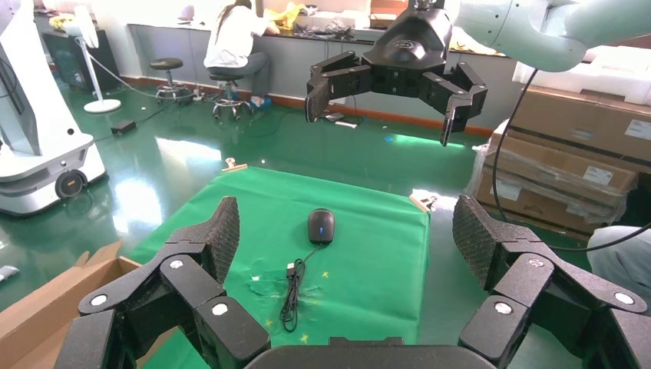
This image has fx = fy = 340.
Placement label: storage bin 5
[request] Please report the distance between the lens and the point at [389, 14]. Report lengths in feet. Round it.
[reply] 9 ft
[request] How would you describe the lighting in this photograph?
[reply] The scene is brightly lit, with strong glare reflecting off the glossy floor.
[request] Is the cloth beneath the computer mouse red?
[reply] No, the cloth is green.
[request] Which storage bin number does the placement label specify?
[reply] Storage bin 5.
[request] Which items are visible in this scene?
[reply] Computer mouse, green cloth, cardboard boxes, stools, robotic grippers, seated person.
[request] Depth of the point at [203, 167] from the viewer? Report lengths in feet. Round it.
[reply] 8 ft
